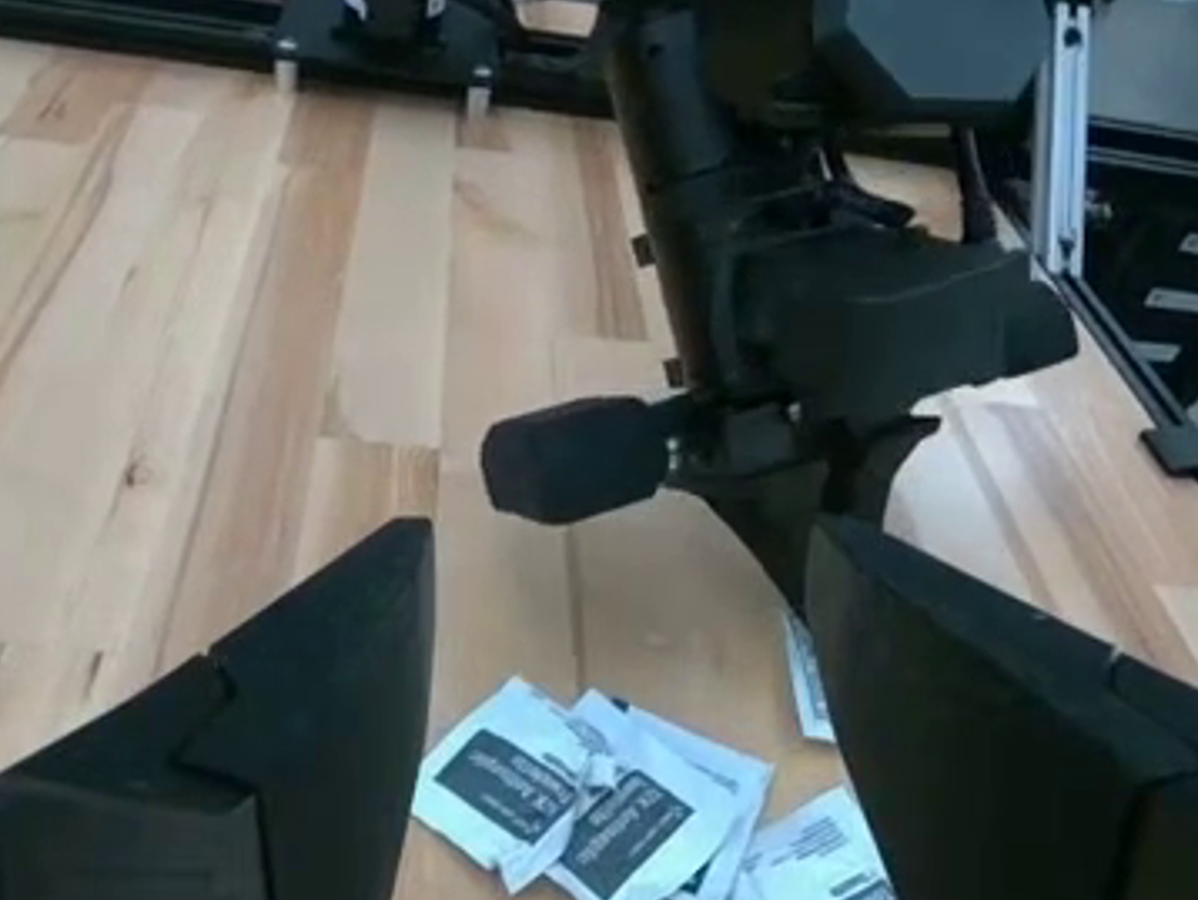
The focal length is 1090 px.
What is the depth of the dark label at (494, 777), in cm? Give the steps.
True size: about 3.1 cm
Edge pixels: (459, 753), (556, 818)
Size in the image = sqrt((556 - 459)^2 + (818 - 753)^2) = 117 px
Depth = focal length * true size / size in the image = 1090 * 3.1 / 117 = 28.9 cm
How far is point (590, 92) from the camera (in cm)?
62.3
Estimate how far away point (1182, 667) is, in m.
0.368
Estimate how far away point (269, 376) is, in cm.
40.9
